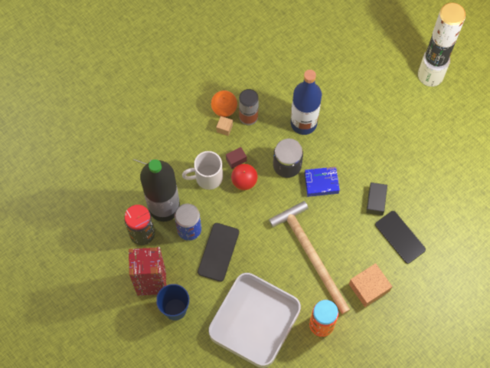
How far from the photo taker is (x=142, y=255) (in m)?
2.589

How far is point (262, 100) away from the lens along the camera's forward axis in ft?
9.727

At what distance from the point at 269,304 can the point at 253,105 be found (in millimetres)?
537

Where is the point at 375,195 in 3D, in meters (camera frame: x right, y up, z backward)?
(0.354, -0.030, -2.827)

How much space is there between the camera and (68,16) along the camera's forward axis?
10.040ft

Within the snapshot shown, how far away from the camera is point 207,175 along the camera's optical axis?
9.453 feet

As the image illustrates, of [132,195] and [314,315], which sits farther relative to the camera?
[132,195]

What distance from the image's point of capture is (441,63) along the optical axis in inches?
112.45

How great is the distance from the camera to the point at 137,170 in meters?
2.891

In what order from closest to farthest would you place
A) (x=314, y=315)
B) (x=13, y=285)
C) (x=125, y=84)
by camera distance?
(x=314, y=315), (x=13, y=285), (x=125, y=84)

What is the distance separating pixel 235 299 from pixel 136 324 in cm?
26.8

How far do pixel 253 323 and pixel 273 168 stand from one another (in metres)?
0.440

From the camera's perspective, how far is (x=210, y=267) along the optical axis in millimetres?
2784

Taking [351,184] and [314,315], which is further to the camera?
[351,184]

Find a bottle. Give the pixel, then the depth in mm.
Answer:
[305,105], 2749 mm

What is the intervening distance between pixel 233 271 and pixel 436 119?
0.724 meters

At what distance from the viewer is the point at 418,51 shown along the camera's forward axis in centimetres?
301.9

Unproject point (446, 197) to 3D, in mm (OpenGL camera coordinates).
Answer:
(555, -37, -2863)

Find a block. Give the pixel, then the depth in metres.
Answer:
[377,198], 2.823 metres
